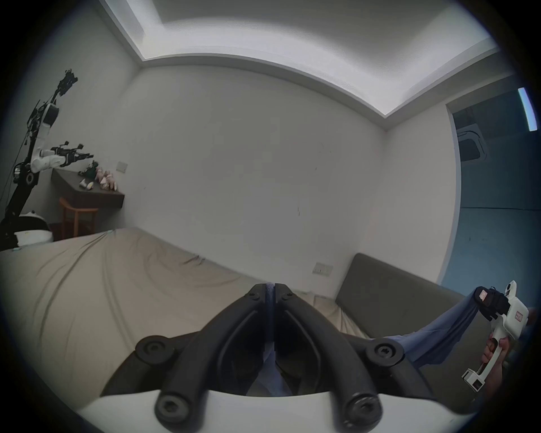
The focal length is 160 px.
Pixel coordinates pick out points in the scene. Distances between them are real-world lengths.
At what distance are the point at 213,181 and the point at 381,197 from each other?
1487 millimetres

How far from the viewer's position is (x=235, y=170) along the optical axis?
1230 mm

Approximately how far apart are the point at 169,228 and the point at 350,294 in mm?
1633

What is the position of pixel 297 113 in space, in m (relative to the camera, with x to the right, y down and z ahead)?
(0.247, -0.942, 1.248)

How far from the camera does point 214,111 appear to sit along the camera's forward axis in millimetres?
1185

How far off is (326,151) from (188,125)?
49.78 inches

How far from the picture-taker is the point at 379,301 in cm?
79.7

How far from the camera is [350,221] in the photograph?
1.326m

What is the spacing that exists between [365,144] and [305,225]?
103.1 cm

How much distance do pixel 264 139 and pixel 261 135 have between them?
1.78 inches

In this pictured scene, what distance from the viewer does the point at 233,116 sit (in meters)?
1.203

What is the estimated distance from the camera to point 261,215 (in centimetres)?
126.3

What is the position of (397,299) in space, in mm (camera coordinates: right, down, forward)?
(745, 488, 666)

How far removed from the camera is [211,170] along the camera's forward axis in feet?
3.980

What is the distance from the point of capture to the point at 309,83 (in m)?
1.166

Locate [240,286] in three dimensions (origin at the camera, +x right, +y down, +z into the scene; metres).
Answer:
(-0.208, 0.480, 1.026)

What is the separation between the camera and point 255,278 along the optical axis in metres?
1.252

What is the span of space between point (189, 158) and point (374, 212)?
171.7 centimetres
